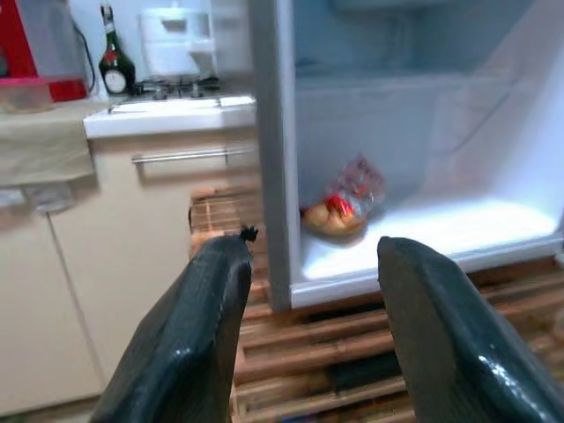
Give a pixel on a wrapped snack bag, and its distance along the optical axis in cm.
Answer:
(339, 207), 42.9 cm

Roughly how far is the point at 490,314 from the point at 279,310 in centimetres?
32.0

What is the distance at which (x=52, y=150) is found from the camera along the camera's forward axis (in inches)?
25.99

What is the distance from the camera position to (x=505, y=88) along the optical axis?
18.60 inches

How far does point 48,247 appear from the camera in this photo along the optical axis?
2.464 feet

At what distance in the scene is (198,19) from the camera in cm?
93.8

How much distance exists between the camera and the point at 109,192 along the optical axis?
0.738 meters

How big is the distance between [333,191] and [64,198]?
1.873 ft

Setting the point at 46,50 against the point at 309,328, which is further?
the point at 46,50

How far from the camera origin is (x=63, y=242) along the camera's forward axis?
2.478 feet

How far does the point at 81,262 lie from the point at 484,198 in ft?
2.594

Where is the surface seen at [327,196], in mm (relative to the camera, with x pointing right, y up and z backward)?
(52, 20, -445)

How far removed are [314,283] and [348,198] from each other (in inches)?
4.72

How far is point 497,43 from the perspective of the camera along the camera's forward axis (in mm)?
469

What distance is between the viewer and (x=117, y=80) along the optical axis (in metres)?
0.924

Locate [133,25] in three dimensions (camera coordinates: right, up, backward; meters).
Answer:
(-0.389, 0.485, -0.916)

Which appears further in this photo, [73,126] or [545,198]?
[73,126]

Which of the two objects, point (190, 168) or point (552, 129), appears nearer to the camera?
point (552, 129)
